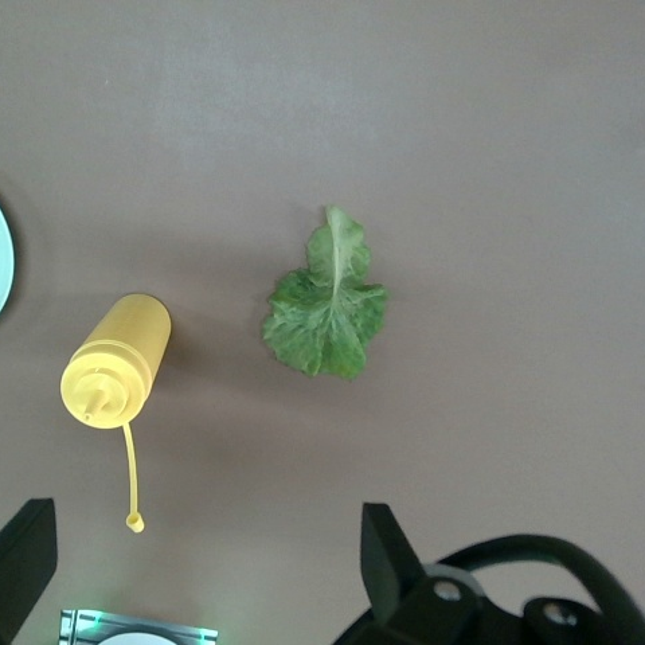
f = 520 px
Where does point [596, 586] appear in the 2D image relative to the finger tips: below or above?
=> below
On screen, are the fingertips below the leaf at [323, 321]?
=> yes
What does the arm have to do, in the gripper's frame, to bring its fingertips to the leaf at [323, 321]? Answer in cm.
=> 8.8 cm right, 2.2 cm up, 35.3 cm forward
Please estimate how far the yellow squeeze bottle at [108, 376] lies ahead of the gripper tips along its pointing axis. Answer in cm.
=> 20.3 cm
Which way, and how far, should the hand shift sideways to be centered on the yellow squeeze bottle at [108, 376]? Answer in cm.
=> 8.5 cm left
